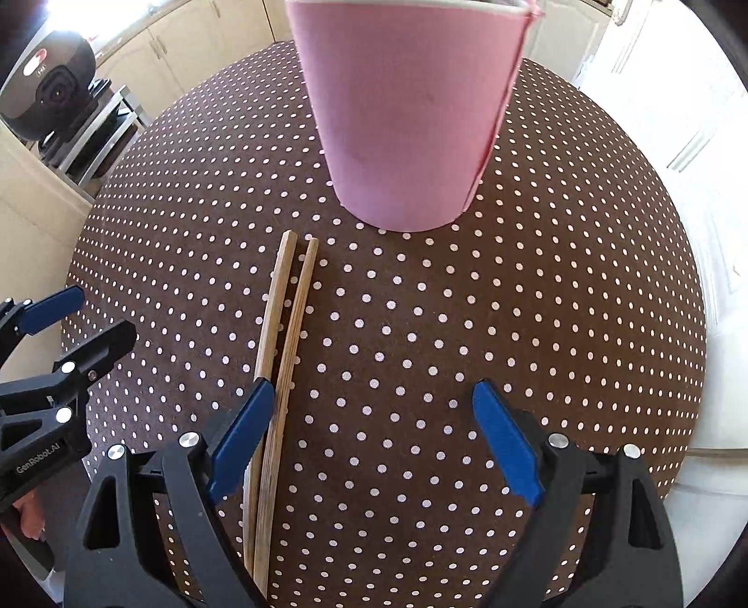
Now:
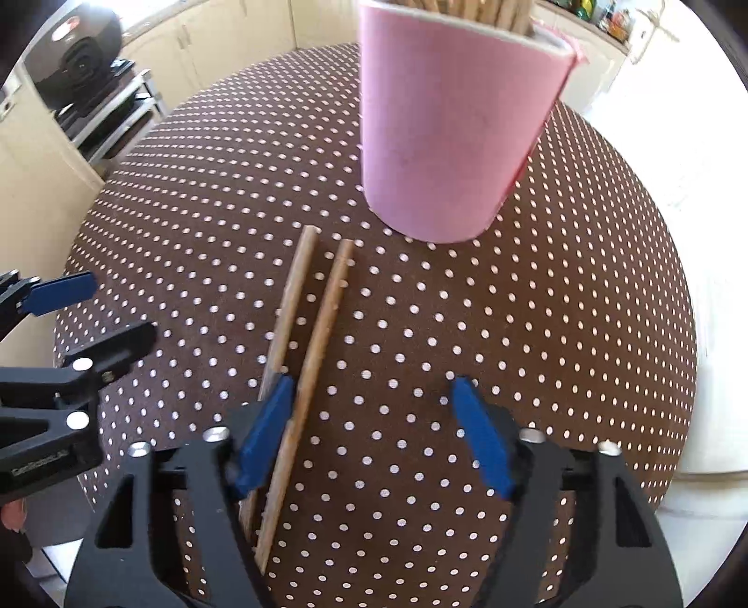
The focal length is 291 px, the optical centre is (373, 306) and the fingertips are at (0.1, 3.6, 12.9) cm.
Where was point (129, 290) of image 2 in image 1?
[122, 311]
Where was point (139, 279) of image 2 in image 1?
[130, 300]
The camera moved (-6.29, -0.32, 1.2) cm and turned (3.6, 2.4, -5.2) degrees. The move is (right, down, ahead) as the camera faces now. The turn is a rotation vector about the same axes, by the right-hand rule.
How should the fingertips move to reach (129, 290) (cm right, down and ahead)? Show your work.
Match in image 1: (122, 311)
Lens distortion: too large to triangulate
Estimated depth ≈ 11.1 cm
Right of the camera ≈ -12.8 cm
Down from the camera ≈ -0.9 cm
From the fingertips = (right, down, depth) - fingertips = (-12.8, -0.9, 11.1) - (0.1, 3.6, 12.9) = (-12.9, -4.5, -1.8) cm
Between the fingers? no
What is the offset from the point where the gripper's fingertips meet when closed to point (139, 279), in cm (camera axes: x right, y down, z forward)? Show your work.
Match in image 1: (130, 300)
Lens distortion: too large to triangulate
Estimated depth ≈ 11.3 cm
Right of the camera ≈ -12.1 cm
Down from the camera ≈ -1.4 cm
From the fingertips = (right, down, depth) - fingertips = (-12.1, -1.4, 11.3) - (0.1, 3.6, 12.9) = (-12.2, -5.0, -1.6) cm
Between the fingers? no
